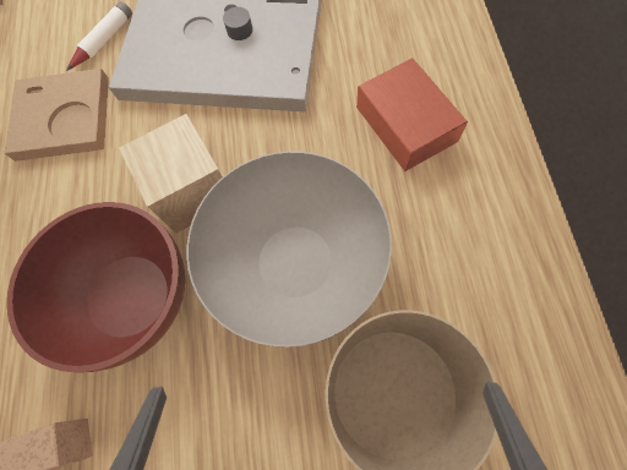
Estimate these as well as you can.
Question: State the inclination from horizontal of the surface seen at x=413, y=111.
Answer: 0 degrees.

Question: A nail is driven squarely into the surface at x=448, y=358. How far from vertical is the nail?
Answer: 85 degrees.

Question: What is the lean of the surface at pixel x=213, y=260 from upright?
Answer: 40 degrees.

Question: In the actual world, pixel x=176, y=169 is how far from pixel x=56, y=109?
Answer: 16.5 cm.

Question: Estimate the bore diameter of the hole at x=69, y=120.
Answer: 3.9 cm.

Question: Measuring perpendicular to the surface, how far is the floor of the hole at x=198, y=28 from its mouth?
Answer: 0.3 cm.

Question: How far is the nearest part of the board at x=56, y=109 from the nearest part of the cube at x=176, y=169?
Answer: 5.7 cm.

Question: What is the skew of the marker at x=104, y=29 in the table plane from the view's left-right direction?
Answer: 58 degrees.

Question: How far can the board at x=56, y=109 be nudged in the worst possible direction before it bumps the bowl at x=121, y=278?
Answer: 8.5 cm.

